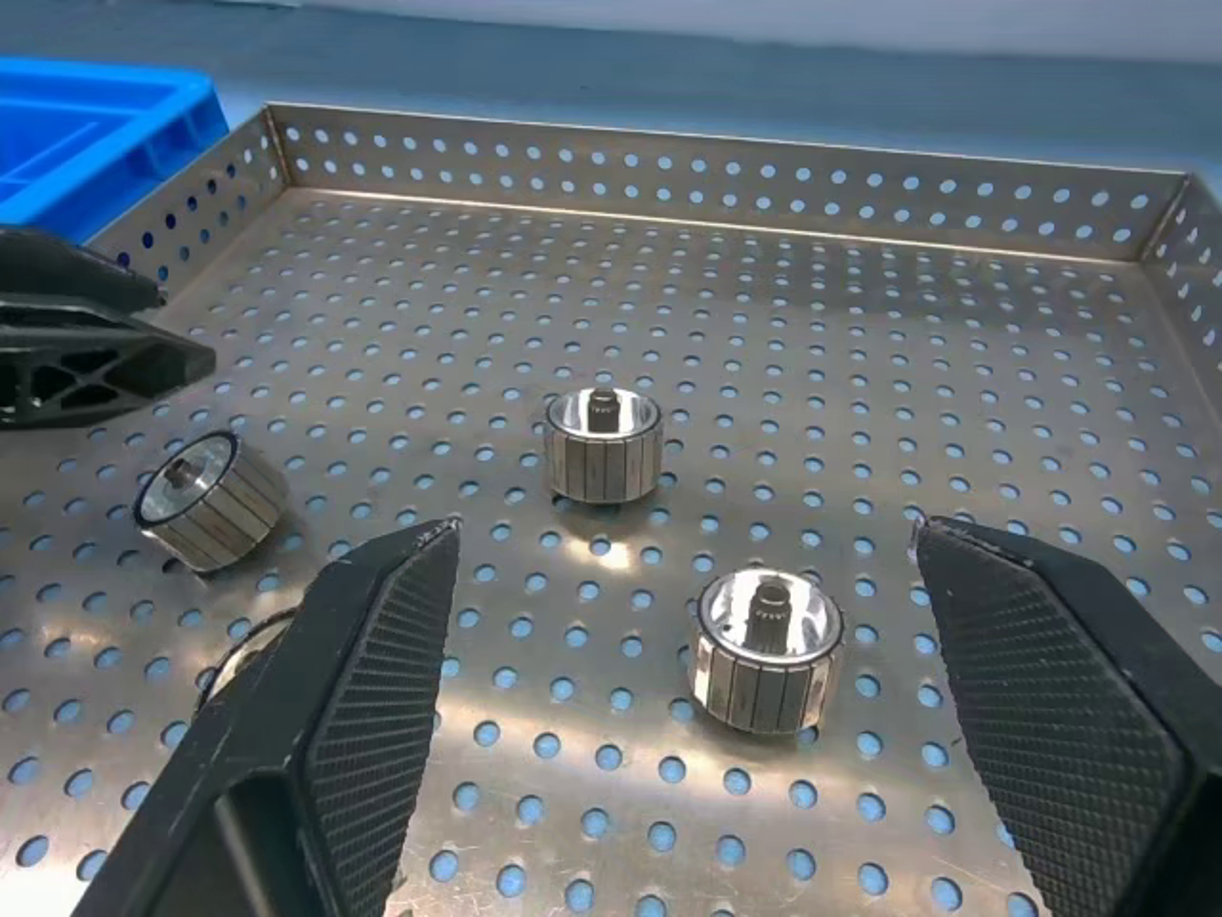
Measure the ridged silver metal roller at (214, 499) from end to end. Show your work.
True size: about 3.6 cm
Edge pixels: (170, 551), (255, 453)
Size in the image = sqrt((255 - 170)^2 + (551 - 453)^2) = 130 px
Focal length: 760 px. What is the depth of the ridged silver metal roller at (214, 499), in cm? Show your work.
Distance = focal length * true size / size in the image = 760 * 3.6 / 130 = 21.0 cm
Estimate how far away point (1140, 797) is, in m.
0.06
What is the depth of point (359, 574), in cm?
8.0
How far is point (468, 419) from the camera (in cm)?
28.0
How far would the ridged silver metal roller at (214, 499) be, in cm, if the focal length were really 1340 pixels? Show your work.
Distance = focal length * true size / size in the image = 1340 * 3.6 / 130 = 37.1 cm
